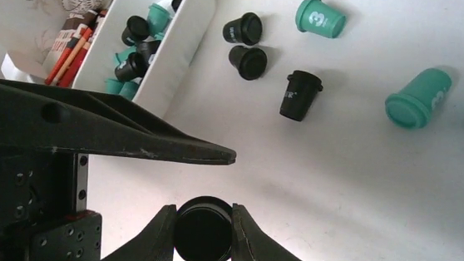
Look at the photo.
[request] Which side of centre, left or right, is the only one the green cup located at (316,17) is absent from?
[reply] left
[request] Hooking the green cup and towing it rightward across the picture would take it which way, toward the centre or away from the centre?
[reply] away from the centre
